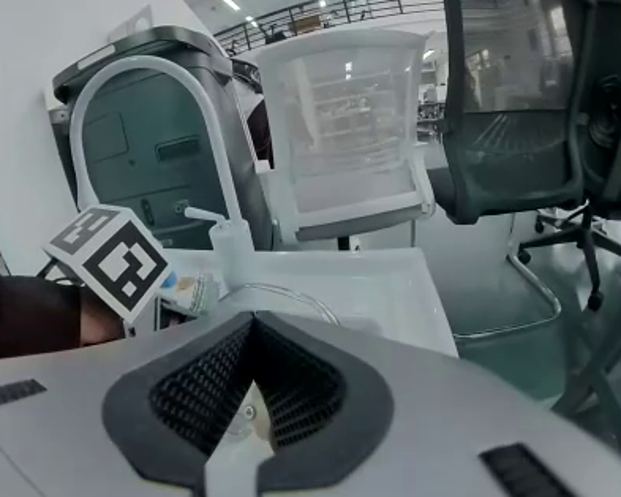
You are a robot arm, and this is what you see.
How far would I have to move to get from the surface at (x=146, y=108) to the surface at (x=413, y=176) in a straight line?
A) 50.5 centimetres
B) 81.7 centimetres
B
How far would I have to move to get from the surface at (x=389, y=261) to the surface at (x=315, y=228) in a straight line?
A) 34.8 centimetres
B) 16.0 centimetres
A
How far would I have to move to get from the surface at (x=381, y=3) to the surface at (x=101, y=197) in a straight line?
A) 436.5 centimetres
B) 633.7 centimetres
B
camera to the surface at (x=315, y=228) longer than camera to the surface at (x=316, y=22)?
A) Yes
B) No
B
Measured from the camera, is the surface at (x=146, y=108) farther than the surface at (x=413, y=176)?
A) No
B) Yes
A
